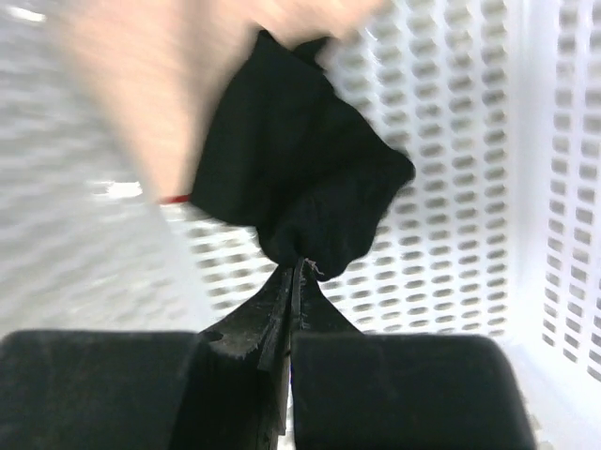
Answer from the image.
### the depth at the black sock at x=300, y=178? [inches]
Somewhere near 6.8 inches.

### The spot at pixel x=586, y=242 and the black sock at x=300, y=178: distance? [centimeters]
Around 13.5 centimeters.

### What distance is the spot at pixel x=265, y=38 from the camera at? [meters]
Roughly 0.152 meters from the viewpoint.

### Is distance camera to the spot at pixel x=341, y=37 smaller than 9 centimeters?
no

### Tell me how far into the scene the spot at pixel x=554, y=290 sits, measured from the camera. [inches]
7.7 inches or so.

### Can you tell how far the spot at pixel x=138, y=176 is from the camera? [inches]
Roughly 7.5 inches from the viewpoint.

